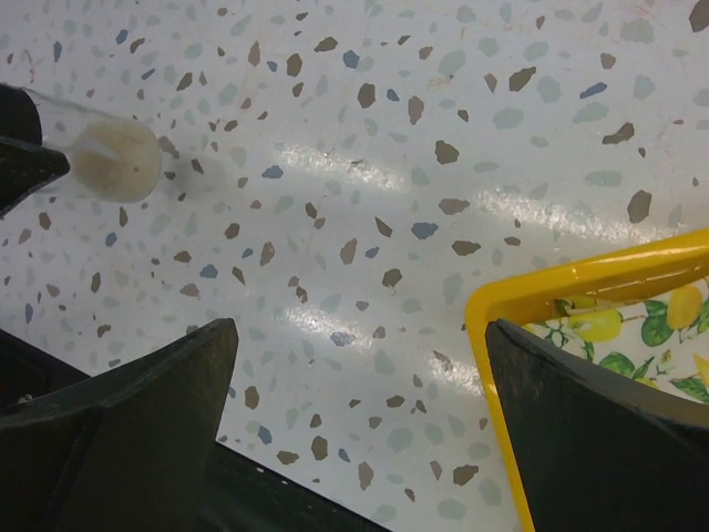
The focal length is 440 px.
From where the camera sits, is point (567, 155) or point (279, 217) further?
point (279, 217)

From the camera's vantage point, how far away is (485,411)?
0.298 m

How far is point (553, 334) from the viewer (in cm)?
24.4

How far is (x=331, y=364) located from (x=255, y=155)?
0.183 metres

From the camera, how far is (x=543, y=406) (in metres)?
0.102

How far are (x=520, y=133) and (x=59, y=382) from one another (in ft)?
1.588

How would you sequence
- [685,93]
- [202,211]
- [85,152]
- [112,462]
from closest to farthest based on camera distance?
[112,462]
[685,93]
[85,152]
[202,211]

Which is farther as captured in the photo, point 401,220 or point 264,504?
point 264,504

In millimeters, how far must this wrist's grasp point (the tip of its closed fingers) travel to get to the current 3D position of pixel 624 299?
169

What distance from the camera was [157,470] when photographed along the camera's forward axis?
0.093 meters

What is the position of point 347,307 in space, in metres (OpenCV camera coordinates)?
(-0.012, 0.027, 0.334)

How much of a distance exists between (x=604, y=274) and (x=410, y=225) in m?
0.137

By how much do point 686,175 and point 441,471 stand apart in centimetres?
24.9

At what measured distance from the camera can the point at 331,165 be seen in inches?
13.38

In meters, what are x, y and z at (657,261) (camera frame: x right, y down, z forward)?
(0.144, -0.006, 0.212)

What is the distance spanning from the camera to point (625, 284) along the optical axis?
233mm

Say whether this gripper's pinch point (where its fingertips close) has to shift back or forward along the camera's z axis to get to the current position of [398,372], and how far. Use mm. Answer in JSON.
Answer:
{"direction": "forward", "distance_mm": 170}

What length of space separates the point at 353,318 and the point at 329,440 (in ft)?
0.319

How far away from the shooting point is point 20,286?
18.14 inches

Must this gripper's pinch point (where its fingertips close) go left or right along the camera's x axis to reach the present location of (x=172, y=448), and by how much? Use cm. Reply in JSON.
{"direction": "left", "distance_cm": 4.3}

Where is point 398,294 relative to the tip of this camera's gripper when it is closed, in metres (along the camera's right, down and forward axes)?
(0.027, -0.002, 0.171)

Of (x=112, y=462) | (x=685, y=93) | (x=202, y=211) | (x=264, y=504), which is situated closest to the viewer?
(x=112, y=462)

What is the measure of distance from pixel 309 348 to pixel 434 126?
19.2cm

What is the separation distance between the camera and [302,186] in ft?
1.142

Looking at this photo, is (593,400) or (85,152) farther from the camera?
(85,152)

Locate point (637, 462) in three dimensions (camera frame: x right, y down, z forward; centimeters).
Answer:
(4.3, 3.0, 6.7)

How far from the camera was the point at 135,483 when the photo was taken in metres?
0.084
